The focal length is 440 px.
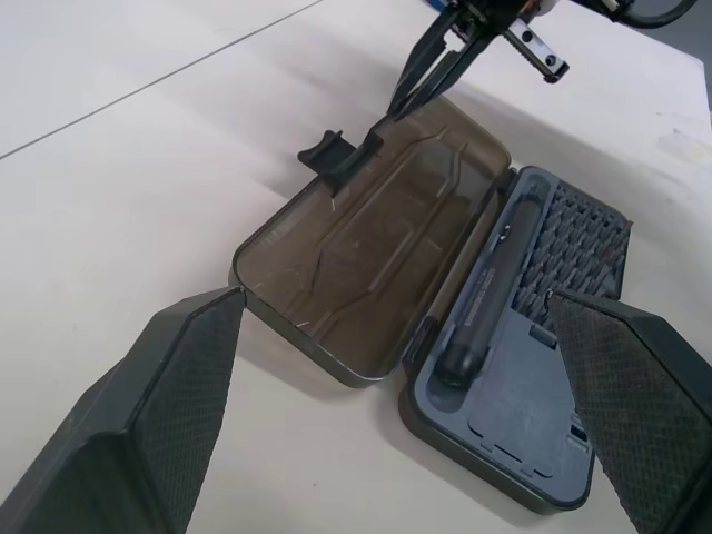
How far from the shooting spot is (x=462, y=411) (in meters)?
0.184

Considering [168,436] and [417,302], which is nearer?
[168,436]

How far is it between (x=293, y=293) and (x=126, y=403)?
0.474 feet

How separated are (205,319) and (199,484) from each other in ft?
0.094

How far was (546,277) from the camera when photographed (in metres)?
0.240

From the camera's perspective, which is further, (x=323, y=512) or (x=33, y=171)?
(x=33, y=171)

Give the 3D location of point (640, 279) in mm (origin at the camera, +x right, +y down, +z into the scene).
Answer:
(182, 7, 279)

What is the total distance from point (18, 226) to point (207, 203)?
3.32 inches

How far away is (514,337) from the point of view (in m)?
0.216

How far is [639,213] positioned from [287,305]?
28.4 cm

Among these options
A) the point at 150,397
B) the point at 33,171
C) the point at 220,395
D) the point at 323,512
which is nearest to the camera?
the point at 150,397

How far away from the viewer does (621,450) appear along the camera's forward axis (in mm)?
74

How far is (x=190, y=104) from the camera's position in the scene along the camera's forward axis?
27.5 centimetres

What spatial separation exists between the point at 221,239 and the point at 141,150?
3.04 inches

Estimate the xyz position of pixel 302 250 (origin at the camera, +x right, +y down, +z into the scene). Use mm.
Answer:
(-27, -9, 218)

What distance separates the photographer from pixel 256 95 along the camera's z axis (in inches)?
11.72

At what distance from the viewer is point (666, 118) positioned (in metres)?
0.452

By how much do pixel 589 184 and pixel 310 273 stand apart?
246 mm

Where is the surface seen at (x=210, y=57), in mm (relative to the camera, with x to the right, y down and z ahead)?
(-105, -153, 314)

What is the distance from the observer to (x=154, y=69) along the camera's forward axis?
291mm

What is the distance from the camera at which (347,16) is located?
409 mm

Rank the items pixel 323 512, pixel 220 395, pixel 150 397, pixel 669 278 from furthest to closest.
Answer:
pixel 669 278 → pixel 323 512 → pixel 220 395 → pixel 150 397

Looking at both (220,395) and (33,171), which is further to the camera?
(33,171)
